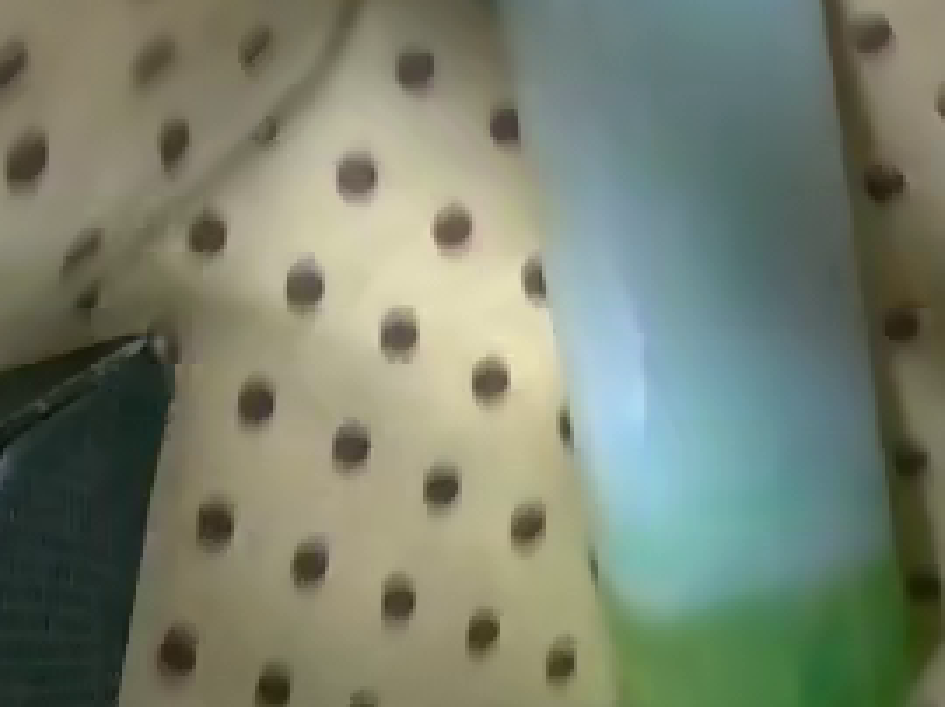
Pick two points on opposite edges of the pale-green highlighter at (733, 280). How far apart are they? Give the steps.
Actual size ≈ 2.6 cm
Opposite edges: (554, 308), (858, 262)
Apparent size = √((858 - 554)² + (308 - 262)²) = 307 px
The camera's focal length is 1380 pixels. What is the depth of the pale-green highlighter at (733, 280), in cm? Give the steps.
Distance from the camera = focal length · actual size / apparent size = 1380 · 2.6 / 307 = 11.7 cm
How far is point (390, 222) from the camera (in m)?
0.120
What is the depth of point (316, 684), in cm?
12.1
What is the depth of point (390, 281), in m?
0.121
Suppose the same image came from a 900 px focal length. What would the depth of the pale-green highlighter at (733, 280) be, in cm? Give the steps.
Distance from the camera = focal length · actual size / apparent size = 900 · 2.6 / 307 = 7.6 cm
